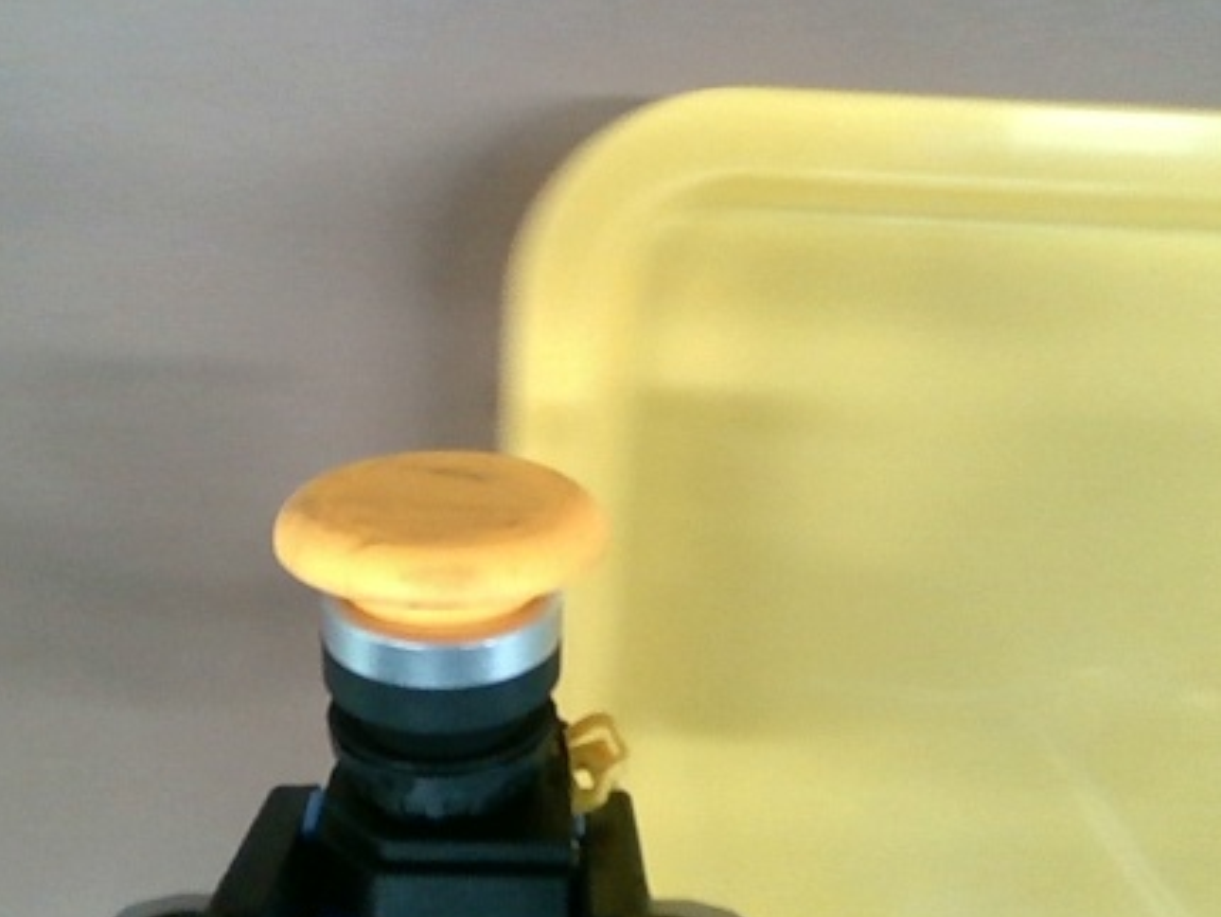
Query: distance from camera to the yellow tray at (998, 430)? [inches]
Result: About 9.1 inches
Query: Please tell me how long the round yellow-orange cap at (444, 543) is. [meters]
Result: About 0.037 meters
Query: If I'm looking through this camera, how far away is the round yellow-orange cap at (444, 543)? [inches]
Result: About 4.6 inches
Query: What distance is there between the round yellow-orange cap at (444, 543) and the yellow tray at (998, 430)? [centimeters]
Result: About 15.8 centimeters
